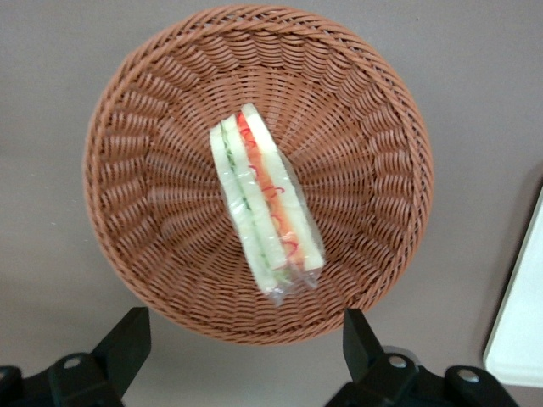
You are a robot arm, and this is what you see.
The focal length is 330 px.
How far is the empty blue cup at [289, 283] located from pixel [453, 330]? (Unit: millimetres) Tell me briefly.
I don't see the empty blue cup anywhere in the frame.

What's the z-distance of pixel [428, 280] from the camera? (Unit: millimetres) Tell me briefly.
It's roughly 355 mm from the lens.

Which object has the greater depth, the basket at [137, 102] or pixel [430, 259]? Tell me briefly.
Pixel [430, 259], I'd say.

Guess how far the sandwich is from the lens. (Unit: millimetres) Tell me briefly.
Roughly 232 mm.

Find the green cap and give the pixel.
The camera can't see the green cap from here.

